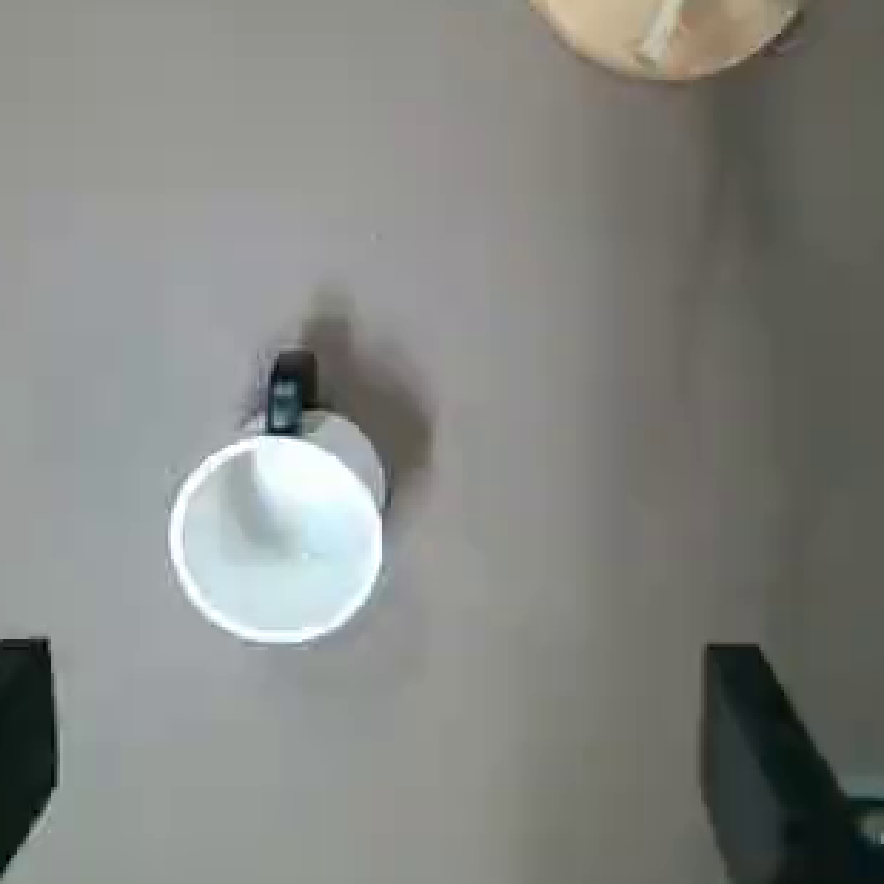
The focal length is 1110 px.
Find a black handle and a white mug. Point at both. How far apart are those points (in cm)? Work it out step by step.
Black handle: pixel (297, 372), depth ≈ 52.6 cm
White mug: pixel (278, 514), depth ≈ 58.4 cm
Offset across the image ≈ 8.1 cm
Depth offset = 58.4 - 52.6 = 5.8 cm
Total distance = sqrt(offset across the image^2 + depth offset^2) = sqrt(8.1^2 + 5.8^2) = 10.0 cm
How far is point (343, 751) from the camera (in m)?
0.603
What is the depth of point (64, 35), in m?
0.553
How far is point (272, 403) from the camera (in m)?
0.508
